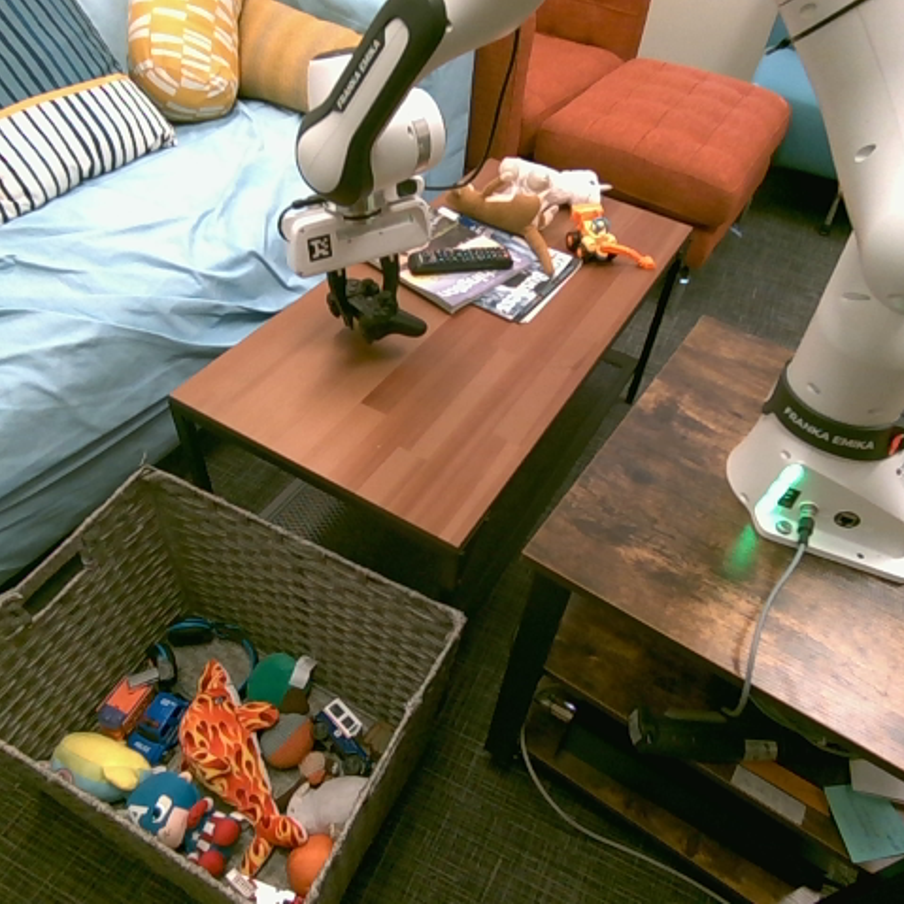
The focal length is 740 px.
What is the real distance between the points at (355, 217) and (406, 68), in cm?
28.4
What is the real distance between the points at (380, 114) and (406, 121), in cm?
9.6
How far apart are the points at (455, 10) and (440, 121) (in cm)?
19.0
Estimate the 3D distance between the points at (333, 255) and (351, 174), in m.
0.21
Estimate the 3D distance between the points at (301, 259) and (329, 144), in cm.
21.5
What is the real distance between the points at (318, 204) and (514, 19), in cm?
35.2
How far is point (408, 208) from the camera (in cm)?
97.2
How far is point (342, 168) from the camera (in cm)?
75.4
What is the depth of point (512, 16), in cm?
65.5
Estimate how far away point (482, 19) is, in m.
0.65
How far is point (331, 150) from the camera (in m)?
0.75
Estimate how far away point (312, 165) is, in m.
0.77
